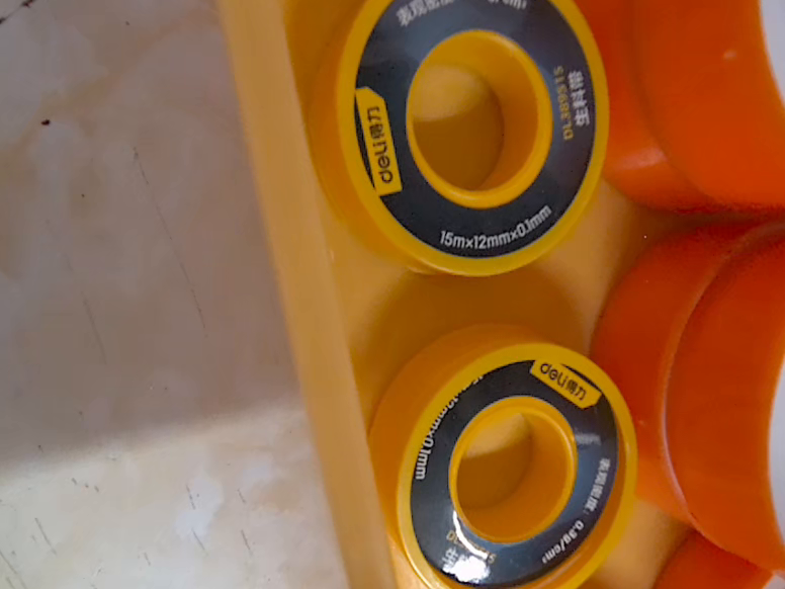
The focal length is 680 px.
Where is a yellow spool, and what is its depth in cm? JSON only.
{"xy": [501, 432], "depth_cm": 14.7}
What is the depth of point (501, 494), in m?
0.148
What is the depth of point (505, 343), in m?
0.133
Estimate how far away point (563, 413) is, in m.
0.138
